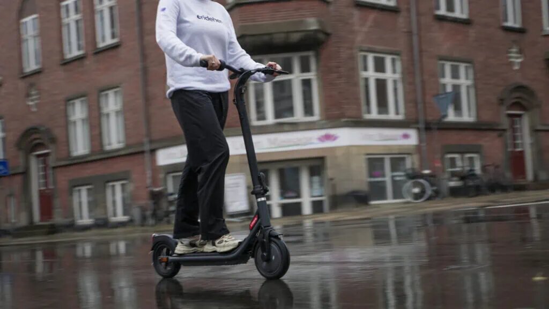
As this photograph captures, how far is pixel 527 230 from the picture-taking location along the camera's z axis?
20.8 feet

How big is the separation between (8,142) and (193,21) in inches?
1010

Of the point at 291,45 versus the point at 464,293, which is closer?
the point at 464,293

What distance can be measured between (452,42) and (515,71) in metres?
3.37

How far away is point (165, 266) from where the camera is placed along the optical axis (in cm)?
525

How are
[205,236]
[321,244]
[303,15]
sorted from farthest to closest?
[303,15] > [321,244] > [205,236]

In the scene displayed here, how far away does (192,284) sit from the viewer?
15.8ft

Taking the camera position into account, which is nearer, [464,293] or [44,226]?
[464,293]

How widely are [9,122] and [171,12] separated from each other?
2552 cm

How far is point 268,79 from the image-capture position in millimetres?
5059

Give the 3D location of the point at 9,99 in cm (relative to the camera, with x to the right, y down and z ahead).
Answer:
(-1039, -216, 2838)

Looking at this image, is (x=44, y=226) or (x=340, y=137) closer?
(x=340, y=137)

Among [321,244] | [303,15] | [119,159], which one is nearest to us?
[321,244]

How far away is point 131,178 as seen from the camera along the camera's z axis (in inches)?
915

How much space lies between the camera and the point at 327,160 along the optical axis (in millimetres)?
20078

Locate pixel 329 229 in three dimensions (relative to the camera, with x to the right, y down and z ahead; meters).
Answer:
(0.75, 1.02, 9.83)

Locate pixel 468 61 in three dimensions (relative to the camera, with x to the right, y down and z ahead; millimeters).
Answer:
(6361, -3053, 23719)

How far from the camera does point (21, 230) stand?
25.4 meters

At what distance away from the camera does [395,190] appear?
21359 mm

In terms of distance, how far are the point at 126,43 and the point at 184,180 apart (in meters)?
19.0

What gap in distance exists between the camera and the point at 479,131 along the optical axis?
78.1ft

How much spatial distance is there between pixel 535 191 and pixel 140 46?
1241cm

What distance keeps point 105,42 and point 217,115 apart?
799 inches
